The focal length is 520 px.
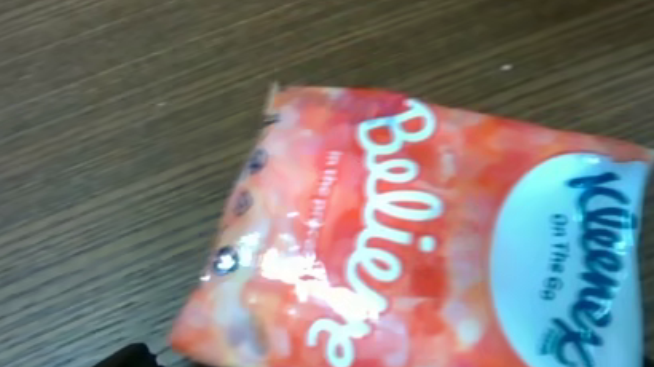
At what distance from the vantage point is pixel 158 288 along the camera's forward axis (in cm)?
11.8

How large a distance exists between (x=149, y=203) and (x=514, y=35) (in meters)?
0.098

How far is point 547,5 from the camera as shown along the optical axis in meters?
0.127

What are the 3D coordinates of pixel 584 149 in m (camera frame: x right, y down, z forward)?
(0.041, -0.005, 0.078)

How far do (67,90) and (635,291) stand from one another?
0.139 metres

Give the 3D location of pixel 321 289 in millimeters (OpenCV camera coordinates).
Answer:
(-1, 16, 79)

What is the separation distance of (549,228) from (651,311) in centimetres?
4.5

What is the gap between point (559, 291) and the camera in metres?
0.071

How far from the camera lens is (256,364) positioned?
0.266 ft

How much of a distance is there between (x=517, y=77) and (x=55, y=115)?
0.385ft

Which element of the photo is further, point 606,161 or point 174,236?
point 174,236

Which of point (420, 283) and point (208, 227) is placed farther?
point (208, 227)

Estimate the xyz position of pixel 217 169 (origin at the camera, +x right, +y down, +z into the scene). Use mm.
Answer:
(-26, -3, 126)

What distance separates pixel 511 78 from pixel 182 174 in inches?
3.24

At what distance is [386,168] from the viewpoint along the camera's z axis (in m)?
0.082

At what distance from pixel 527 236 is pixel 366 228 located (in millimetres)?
24

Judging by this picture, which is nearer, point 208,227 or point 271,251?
point 271,251

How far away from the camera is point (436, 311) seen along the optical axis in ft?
0.243

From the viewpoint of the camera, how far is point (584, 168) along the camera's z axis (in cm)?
7.6

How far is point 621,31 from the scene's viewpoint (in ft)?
0.398

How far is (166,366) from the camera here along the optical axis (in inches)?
4.40
